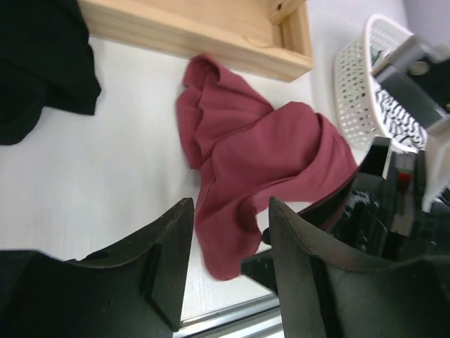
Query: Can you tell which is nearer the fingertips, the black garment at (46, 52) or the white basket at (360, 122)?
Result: The black garment.
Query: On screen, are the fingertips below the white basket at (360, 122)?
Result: Yes.
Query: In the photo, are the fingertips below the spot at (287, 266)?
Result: No.
